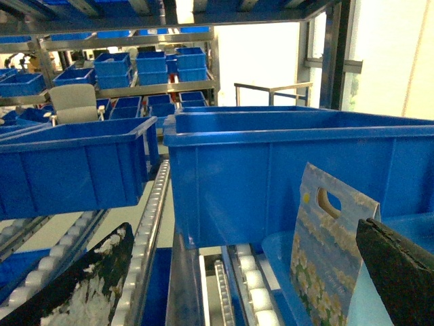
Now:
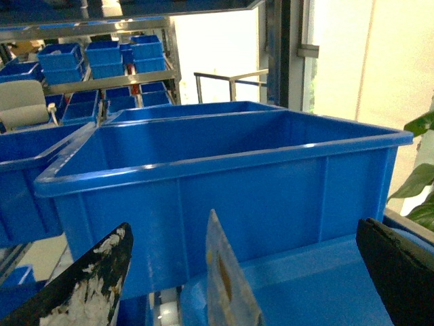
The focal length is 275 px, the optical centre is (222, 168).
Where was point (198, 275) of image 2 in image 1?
[275, 233]
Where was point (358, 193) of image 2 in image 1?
[418, 175]
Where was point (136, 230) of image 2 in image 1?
[232, 184]
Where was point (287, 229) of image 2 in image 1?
hidden
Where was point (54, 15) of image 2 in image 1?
[137, 22]
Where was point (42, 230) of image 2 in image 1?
[121, 199]
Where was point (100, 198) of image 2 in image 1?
[210, 153]
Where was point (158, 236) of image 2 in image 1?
[247, 192]
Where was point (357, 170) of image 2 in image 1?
[418, 153]
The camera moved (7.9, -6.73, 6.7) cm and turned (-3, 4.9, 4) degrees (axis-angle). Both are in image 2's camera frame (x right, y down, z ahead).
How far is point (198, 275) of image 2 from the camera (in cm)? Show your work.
In image 1: (275, 233)
Lens distortion: small
Without the rotation = (275, 233) rotated by (3, -4.9, -4) degrees = (254, 214)
Parallax in y = 214 − 275 = -61 px
Pixels from centre = 214 − 168 = 46 px
Depth = (focal length × move down − pixels from centre × move ahead) ÷ parallax = (275 × (-6.73) − 46 × 6.7) ÷ (-61) = (-1850.75 − 308.2) ÷ (-61) = -2158.95 ÷ (-61) = 35.4 cm
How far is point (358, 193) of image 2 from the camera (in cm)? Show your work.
In image 1: (418, 175)
Lens distortion: small
Without the rotation = (418, 175) rotated by (3, -4.9, -4) degrees = (384, 148)
Parallax in y = 148 − 193 = -45 px
Pixels from centre = 148 − 168 = -20 px
Depth = (focal length × move down − pixels from centre × move ahead) ÷ parallax = (275 × (-6.73) − (-20) × 6.7) ÷ (-45) = (-1850.75 − (-134)) ÷ (-45) = -1716.75 ÷ (-45) = 38.1 cm
